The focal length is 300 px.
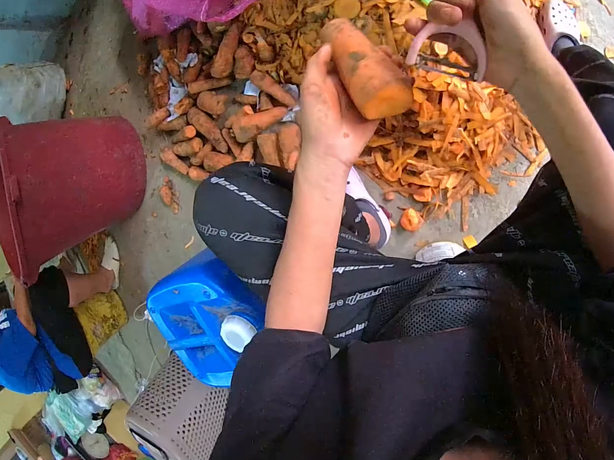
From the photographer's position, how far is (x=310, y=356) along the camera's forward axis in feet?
1.018

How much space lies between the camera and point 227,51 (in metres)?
0.614

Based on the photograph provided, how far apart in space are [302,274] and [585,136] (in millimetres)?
292

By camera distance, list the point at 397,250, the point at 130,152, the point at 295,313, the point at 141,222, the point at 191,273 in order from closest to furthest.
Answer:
the point at 295,313, the point at 191,273, the point at 397,250, the point at 130,152, the point at 141,222

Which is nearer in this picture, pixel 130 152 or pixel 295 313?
pixel 295 313

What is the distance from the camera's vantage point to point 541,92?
0.508ft

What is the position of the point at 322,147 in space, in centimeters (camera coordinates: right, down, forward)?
(1.3, -7.4, 26.5)

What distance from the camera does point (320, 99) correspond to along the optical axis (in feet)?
0.814

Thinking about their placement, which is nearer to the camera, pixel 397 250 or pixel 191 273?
pixel 191 273

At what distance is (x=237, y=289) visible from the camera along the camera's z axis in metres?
0.496

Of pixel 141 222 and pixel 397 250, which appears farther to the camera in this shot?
pixel 141 222

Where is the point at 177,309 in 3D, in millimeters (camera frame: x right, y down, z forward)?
(-264, 157, 553)

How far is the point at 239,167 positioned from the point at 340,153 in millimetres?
138

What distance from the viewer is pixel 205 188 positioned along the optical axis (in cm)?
33.8

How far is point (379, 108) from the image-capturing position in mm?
250

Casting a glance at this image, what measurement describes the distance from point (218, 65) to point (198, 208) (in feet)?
1.539

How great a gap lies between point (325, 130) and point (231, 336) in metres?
0.393

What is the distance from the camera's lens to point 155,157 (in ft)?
2.898

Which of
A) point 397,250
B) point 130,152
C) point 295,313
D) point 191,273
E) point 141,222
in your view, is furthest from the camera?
point 141,222

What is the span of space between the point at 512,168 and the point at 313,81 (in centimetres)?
54.8

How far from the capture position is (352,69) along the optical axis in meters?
0.244

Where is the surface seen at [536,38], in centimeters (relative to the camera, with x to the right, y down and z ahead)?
(15.2, -13.5, 13.2)

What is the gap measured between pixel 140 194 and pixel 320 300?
868 millimetres
